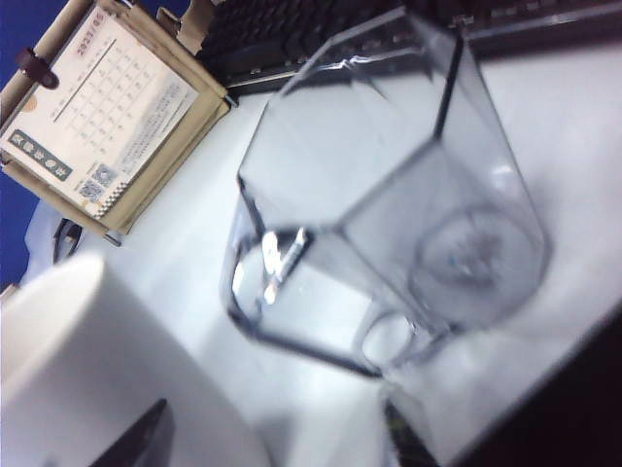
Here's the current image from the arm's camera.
1. how far r the fingers from the beige desk calendar
16.0 in
2. pointing at the black keyboard located at <259, 41>: required horizontal and vertical move
Left by 1.8 in; up by 0.9 in
3. What forward distance along the gripper's pointing direction separates the fingertips from the black keyboard located at <259, 41>?
13.5 in
